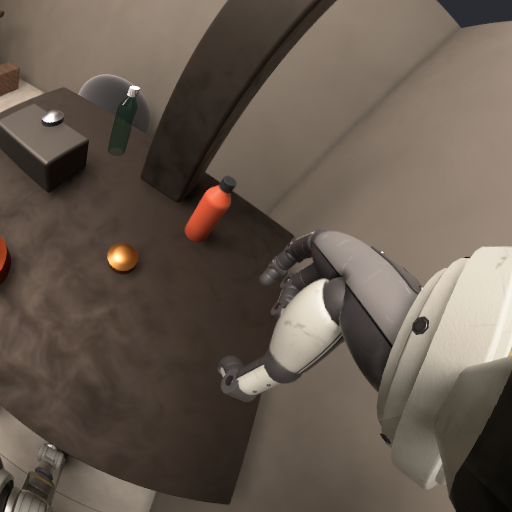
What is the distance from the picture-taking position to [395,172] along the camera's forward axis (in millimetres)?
481

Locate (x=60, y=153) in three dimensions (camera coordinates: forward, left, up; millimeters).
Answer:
(286, 361, 189)

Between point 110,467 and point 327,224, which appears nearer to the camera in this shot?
point 110,467

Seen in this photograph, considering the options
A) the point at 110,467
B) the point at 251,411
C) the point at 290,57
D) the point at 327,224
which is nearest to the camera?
the point at 110,467

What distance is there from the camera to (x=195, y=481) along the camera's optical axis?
22.3 cm

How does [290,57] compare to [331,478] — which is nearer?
[331,478]

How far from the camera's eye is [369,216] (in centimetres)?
49.5

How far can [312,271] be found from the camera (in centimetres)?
13.4

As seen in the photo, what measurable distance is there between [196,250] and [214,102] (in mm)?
290

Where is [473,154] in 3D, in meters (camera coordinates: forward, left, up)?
(0.262, -0.408, 0.190)

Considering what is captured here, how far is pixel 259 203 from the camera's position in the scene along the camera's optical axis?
4.632 feet

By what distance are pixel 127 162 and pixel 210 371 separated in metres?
0.502

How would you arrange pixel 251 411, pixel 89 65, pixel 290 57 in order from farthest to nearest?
pixel 89 65 > pixel 290 57 > pixel 251 411

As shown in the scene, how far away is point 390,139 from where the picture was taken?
0.581 metres

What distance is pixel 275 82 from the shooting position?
892mm

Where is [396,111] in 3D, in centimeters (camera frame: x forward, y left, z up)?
(63.1, -52.7, 54.2)

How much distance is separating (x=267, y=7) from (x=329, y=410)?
614mm

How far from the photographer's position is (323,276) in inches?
3.56

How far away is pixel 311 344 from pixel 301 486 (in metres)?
0.342

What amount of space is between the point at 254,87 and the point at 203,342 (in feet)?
1.502

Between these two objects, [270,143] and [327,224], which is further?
[270,143]

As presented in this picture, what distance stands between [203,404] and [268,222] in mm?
500

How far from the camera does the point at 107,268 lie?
33.5 cm
